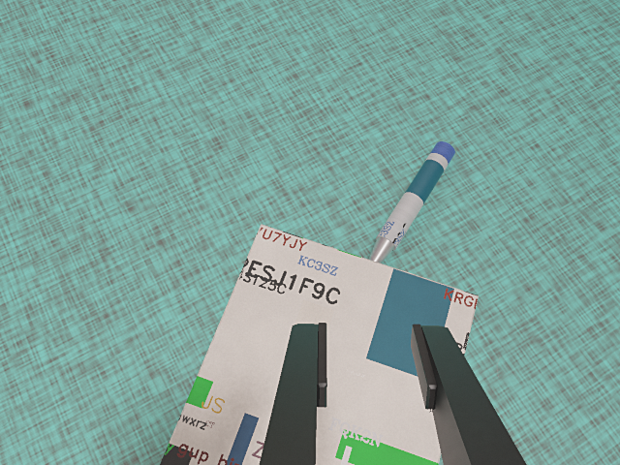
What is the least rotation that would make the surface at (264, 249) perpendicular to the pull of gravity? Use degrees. 0°
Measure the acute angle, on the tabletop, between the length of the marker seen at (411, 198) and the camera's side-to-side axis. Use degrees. 58°
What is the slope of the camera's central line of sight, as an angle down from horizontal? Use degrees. 66°
